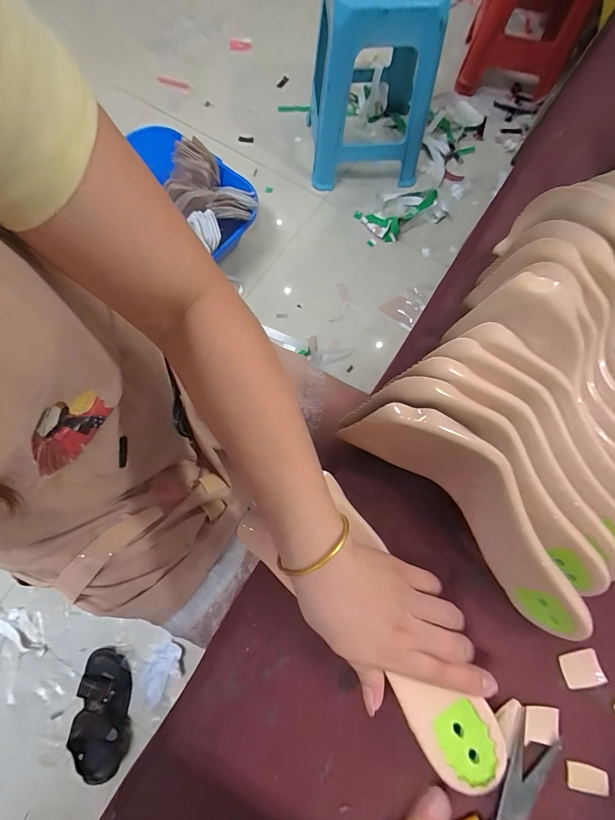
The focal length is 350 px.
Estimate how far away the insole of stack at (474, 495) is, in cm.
28.1
